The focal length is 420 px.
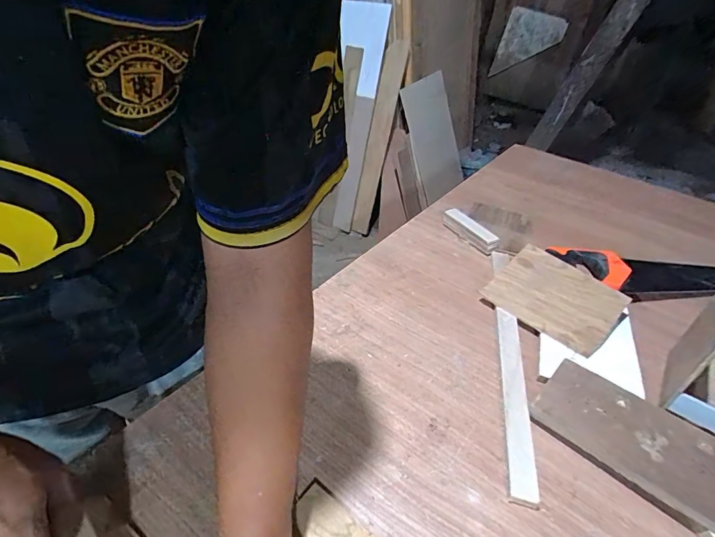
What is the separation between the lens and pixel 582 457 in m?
0.459

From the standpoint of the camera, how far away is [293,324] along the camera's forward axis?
305 mm

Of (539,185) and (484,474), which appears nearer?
(484,474)

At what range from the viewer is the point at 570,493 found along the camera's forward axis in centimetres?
43.0

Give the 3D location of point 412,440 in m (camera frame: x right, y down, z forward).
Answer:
(0.060, 0.188, 0.464)

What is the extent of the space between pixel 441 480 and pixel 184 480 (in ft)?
0.840

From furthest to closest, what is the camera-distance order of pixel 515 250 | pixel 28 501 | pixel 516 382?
1. pixel 515 250
2. pixel 516 382
3. pixel 28 501

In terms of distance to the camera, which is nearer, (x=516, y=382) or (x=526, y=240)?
(x=516, y=382)

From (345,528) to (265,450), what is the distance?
0.485 ft

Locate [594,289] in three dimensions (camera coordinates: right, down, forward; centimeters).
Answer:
(35.1, 3.1, 62.7)

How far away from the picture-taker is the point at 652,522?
41.4cm

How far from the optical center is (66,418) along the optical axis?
485mm

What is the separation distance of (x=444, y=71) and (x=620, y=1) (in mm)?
701

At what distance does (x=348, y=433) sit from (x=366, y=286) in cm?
25.0

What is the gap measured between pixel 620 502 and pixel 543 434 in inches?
3.51

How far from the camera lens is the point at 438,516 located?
0.404m

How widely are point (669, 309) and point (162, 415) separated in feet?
2.360

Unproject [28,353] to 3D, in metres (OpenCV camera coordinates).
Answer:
(-0.290, 0.075, 0.372)

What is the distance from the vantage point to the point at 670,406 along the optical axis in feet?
1.647

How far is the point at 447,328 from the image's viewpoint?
597 millimetres

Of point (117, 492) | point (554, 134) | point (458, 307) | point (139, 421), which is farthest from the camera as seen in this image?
point (554, 134)

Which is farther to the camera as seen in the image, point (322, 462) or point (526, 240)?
point (526, 240)

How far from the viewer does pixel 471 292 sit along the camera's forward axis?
2.160ft
